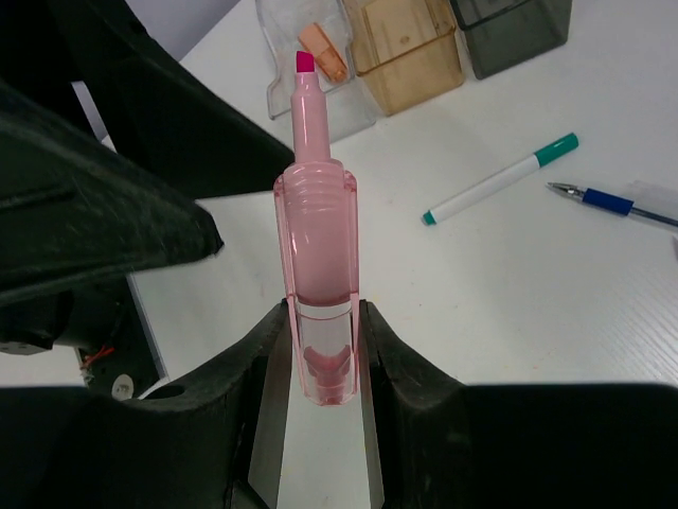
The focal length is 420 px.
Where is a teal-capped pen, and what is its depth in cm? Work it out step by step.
Location: (495, 182)
Edge pixels: (423, 221), (576, 139)
Apparent size = sqrt((576 - 423)^2 + (221 - 139)^2) = 174 px
True size ≈ 12.2 cm
Depth = focal length * true size / apparent size = 420 * 12.2 / 174 = 29.4 cm
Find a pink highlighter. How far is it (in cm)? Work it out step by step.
Location: (316, 191)
Edge pixels: (278, 229), (356, 228)
Apparent size = sqrt((356 - 278)^2 + (229 - 228)^2) = 78 px
True size ≈ 2.7 cm
Depth = focal length * true size / apparent size = 420 * 2.7 / 78 = 14.5 cm
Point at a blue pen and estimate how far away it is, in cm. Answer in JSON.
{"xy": [620, 206], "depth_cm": 27.2}
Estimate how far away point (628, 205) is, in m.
0.27
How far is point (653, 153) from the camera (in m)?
0.28
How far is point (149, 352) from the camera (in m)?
0.41
